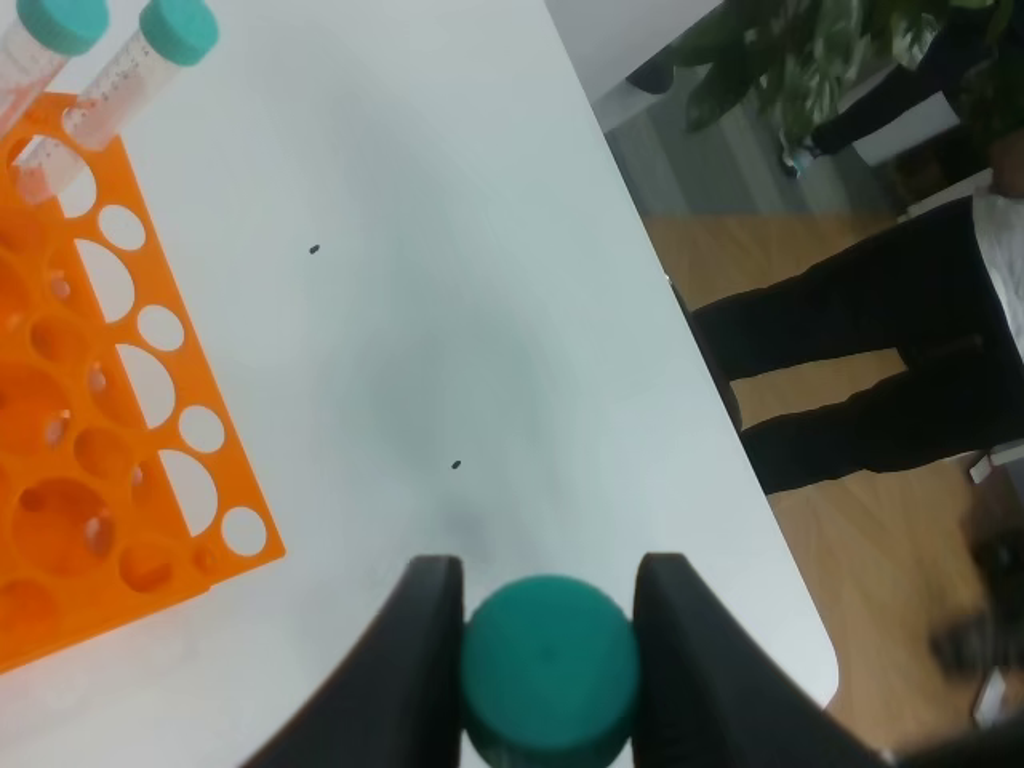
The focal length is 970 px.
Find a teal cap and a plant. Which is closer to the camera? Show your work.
Teal cap: pixel (548, 663), depth ≈ 10.7 cm
Plant: pixel (800, 66), depth ≈ 166.0 cm
Comparison: 10.7 < 166.0
Closer: teal cap
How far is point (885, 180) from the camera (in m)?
4.361
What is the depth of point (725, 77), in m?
1.818
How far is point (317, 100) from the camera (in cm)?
51.0
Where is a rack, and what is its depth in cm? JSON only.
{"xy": [96, 482], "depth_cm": 28.6}
